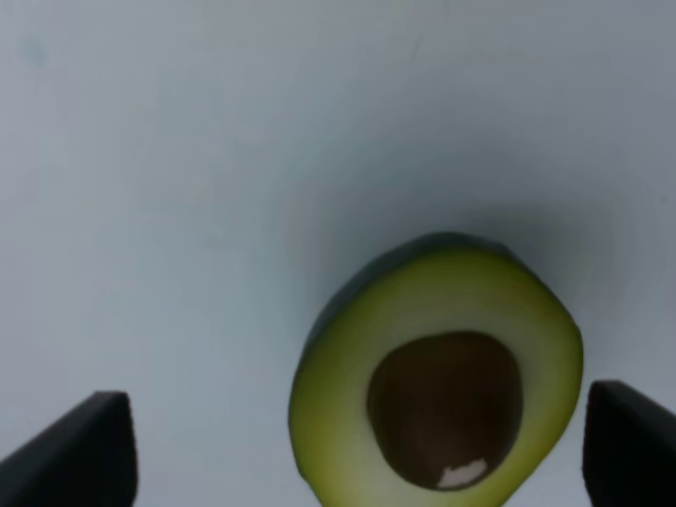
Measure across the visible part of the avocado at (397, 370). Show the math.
True size: about 6.5 cm
Edge pixels: (297, 370), (581, 370)
Apparent size = 581 - 297 = 284 px
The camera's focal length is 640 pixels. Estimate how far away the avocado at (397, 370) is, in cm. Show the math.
Depth = focal length * true size / apparent size = 640 * 6.5 / 284 = 14.6 cm
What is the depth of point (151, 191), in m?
0.18
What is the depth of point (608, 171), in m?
0.17
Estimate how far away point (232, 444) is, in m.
0.21
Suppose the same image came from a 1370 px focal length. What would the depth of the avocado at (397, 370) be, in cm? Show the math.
Depth = focal length * true size / apparent size = 1370 * 6.5 / 284 = 31.4 cm
